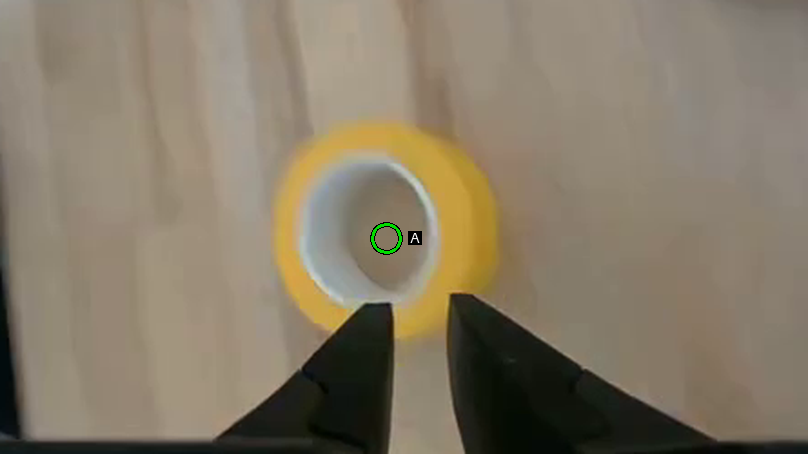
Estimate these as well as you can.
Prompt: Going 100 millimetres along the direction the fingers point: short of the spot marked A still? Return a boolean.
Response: False

